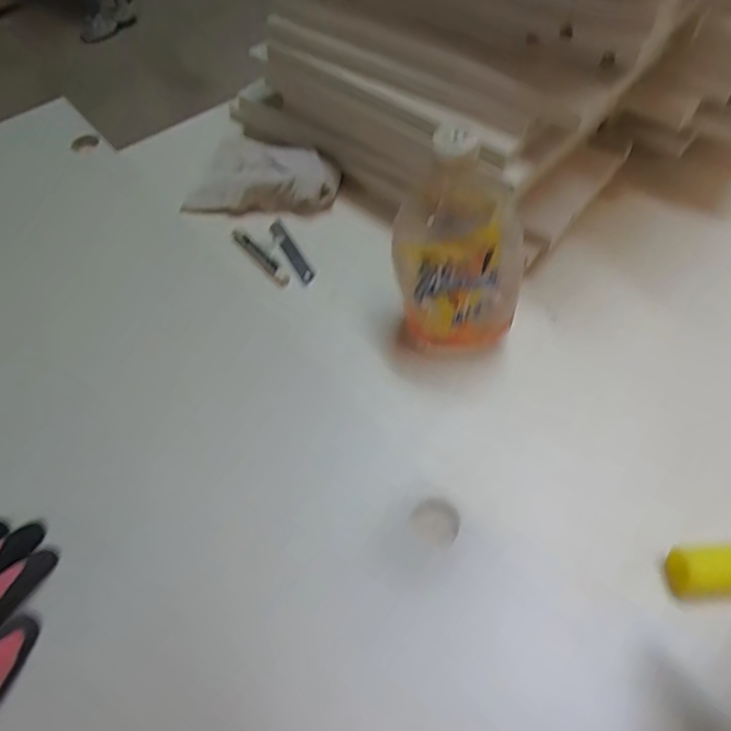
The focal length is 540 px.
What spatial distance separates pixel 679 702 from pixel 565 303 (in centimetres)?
32.5

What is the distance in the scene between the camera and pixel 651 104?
50.9cm

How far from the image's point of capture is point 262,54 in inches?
23.18

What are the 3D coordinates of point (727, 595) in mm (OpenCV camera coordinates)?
(236, 149, 352)

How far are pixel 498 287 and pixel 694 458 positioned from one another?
8.31 inches

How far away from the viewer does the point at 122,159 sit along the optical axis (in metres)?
0.667

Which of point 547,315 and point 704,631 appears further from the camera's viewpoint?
point 547,315

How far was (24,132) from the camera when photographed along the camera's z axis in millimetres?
700

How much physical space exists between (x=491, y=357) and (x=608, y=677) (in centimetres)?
25.0

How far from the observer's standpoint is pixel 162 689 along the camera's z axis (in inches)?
18.39

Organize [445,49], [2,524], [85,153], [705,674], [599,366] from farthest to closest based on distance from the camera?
[85,153], [445,49], [599,366], [2,524], [705,674]

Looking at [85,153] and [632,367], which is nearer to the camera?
[632,367]

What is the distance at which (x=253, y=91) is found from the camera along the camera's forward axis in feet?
2.105

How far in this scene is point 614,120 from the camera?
0.567 meters

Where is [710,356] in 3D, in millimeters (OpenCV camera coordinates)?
(334, -9, 524)

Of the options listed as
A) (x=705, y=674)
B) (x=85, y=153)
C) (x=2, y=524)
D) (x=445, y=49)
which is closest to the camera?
(x=705, y=674)

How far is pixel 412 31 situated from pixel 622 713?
59.8 centimetres

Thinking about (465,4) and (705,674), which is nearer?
(705,674)

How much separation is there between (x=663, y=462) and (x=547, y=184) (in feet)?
0.915

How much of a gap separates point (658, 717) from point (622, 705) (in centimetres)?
2.0

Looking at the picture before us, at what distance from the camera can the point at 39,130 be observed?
0.719 metres

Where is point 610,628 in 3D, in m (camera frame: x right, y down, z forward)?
(0.166, 0.178, 0.366)

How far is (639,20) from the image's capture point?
387 mm
